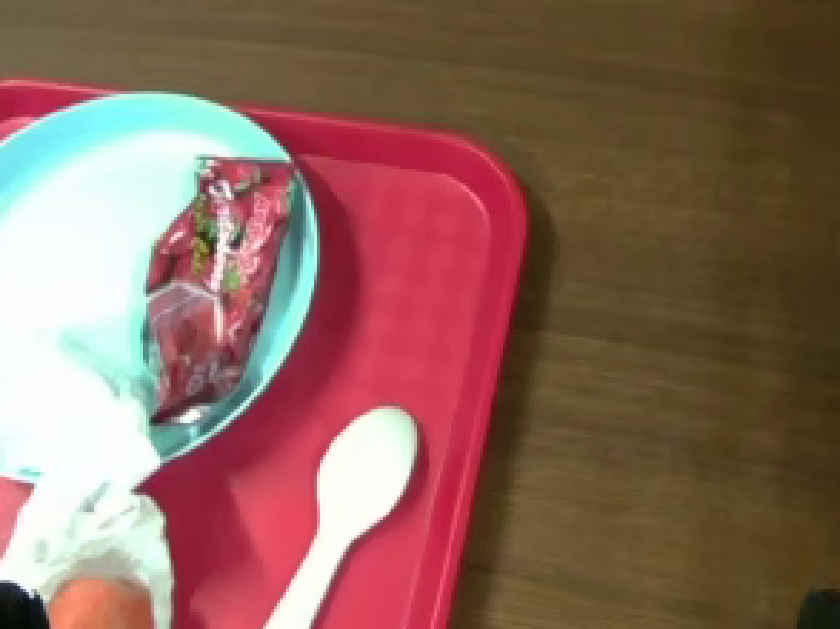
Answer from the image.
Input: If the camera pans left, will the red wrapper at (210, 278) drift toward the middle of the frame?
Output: Yes.
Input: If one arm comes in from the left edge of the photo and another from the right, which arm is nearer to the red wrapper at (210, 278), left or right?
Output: Left.
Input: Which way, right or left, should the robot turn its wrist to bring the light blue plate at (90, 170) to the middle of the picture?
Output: Left.
